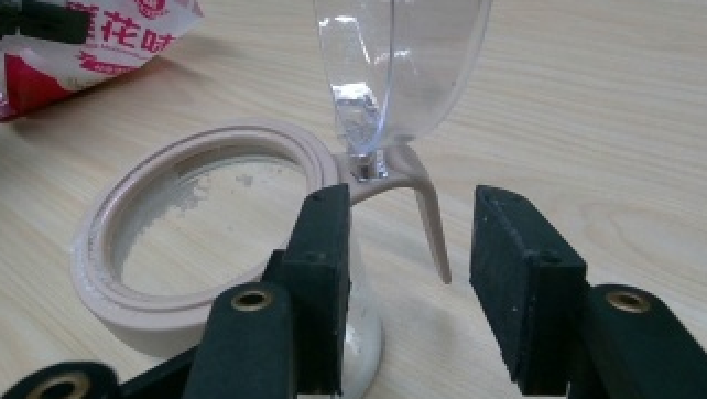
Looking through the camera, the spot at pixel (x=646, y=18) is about 0.328 m away.
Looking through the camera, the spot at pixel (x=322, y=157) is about 0.146 m away.
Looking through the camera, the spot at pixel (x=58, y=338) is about 0.231 m away.
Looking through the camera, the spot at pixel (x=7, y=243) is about 0.283 m away.
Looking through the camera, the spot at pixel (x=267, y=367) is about 0.057 m away.
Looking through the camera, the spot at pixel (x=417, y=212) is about 0.244 m away.
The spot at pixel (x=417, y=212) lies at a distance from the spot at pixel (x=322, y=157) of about 0.108 m.
